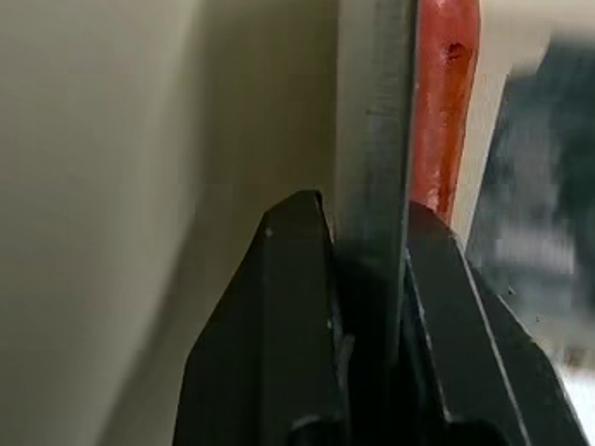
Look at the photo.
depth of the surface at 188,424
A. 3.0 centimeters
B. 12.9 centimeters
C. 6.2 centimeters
C
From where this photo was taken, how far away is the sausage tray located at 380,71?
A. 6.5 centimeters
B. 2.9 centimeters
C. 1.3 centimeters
A
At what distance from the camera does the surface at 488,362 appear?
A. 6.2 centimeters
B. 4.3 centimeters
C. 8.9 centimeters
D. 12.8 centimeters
A
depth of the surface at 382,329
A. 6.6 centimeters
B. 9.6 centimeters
A
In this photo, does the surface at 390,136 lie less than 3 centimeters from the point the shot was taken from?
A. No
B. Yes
A
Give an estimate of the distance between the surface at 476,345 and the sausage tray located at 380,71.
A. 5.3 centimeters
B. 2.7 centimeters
B
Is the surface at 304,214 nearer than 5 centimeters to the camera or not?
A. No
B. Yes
A
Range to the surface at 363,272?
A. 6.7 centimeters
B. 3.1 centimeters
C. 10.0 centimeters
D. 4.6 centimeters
A
